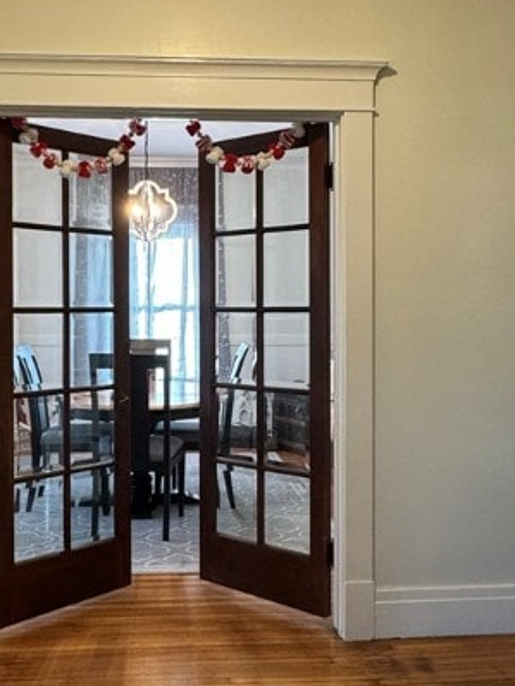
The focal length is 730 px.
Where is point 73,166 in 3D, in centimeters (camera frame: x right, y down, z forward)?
(-82, -79, 317)

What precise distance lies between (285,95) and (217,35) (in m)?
0.36

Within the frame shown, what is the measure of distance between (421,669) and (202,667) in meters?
0.81

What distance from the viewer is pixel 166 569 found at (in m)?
3.83

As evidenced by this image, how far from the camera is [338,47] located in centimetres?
294

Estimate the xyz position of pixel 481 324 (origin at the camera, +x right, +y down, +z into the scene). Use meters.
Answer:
(0.91, -0.08, 3.08)

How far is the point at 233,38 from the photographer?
287 centimetres

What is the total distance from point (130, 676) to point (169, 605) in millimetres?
648

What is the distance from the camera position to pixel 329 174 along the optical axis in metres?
3.08

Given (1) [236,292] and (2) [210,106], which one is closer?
(2) [210,106]

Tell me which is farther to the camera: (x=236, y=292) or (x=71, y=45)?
(x=236, y=292)

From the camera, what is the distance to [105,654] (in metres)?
2.83

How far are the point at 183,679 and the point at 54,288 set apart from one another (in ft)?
5.43

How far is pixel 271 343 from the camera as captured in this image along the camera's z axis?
3313 millimetres

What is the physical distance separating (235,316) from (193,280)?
3.91 meters

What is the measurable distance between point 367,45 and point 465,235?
868 mm

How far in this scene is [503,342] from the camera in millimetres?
3098

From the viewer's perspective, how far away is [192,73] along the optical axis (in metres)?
2.84

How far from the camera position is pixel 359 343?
2.98 m

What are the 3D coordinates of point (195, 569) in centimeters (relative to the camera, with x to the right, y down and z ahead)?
(-33, 117, 383)
